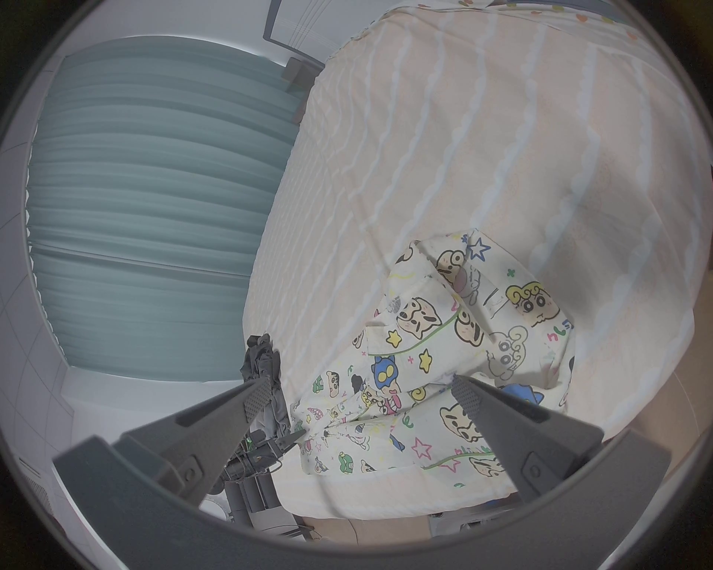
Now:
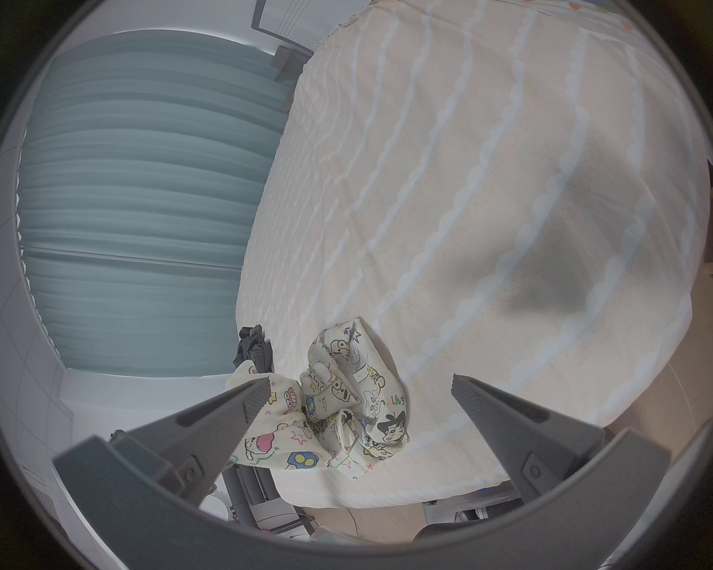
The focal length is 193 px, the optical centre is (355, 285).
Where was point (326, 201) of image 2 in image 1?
[340, 215]
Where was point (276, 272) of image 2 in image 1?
[286, 283]
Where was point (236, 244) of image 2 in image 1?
[245, 252]
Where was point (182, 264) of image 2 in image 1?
[191, 270]
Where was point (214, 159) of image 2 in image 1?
[226, 168]
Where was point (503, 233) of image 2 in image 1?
[517, 252]
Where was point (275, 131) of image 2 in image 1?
[286, 142]
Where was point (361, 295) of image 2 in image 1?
[375, 309]
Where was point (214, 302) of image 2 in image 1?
[222, 308]
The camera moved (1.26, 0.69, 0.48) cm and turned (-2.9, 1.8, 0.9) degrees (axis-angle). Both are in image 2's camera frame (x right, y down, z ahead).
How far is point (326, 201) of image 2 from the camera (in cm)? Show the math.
In image 1: (340, 215)
Lens distortion: small
With the camera's turn undone = (340, 215) rotated by (2.9, -1.8, -0.9) degrees = (332, 204)
Disparity in x = 332 - 326 = 6 px, too small to triangulate
Depth ≈ 38.8 cm
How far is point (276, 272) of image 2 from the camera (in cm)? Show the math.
In image 1: (286, 283)
Lens distortion: small
With the camera's turn undone = (286, 283) rotated by (2.9, -1.8, -0.9) degrees = (279, 274)
Disparity in x = 279 - 276 = 3 px, too small to triangulate
Depth ≈ 62.9 cm
